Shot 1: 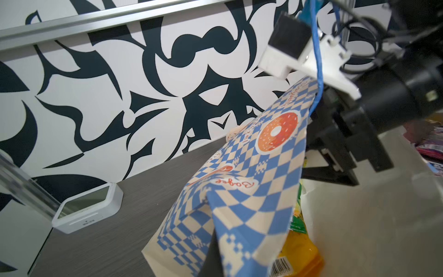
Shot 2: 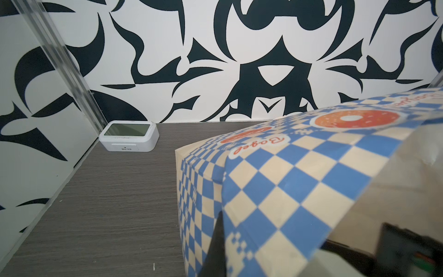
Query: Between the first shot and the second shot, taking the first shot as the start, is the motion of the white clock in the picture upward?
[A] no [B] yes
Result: [B] yes
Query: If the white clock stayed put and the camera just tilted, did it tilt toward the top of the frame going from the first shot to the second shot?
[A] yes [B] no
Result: [B] no
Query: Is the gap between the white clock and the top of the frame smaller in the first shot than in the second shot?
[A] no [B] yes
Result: [A] no
